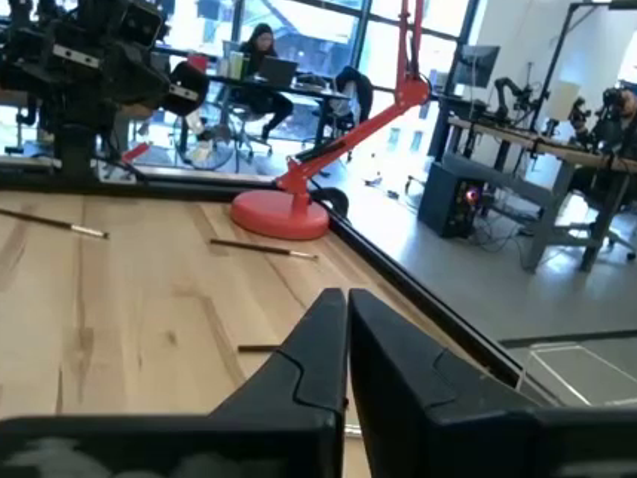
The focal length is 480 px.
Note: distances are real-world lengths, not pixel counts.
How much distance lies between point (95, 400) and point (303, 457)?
1.113ft

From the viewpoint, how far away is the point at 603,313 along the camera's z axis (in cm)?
284.1

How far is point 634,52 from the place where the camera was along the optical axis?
4351 mm

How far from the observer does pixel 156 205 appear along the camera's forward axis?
696 mm

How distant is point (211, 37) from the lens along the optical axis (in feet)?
14.88

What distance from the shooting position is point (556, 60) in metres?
4.13

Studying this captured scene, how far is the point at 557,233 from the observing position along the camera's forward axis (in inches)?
137.16

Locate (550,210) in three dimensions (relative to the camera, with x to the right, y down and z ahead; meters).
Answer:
(1.581, -0.199, 3.315)

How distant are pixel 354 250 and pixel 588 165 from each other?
3.10 m

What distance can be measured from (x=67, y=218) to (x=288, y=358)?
602mm

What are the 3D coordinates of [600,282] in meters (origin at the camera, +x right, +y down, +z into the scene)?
(1.950, 0.302, 3.363)

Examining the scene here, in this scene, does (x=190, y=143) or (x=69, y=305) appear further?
(x=190, y=143)

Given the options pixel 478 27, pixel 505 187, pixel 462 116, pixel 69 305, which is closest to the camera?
pixel 69 305

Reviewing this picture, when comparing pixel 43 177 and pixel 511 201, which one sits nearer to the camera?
pixel 43 177

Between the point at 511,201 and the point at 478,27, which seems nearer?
the point at 511,201

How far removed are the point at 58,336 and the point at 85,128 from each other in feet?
1.24

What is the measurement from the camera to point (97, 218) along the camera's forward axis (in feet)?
1.99

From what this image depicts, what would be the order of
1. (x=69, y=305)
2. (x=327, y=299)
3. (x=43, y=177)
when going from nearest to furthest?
1. (x=327, y=299)
2. (x=69, y=305)
3. (x=43, y=177)

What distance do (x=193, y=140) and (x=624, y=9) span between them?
395.4cm

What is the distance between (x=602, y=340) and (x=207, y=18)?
13.498 feet

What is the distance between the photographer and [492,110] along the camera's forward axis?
4.02 meters

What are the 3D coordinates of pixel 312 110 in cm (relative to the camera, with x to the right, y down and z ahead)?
(-6.4, -136.2, 509.8)

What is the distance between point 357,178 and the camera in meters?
4.88
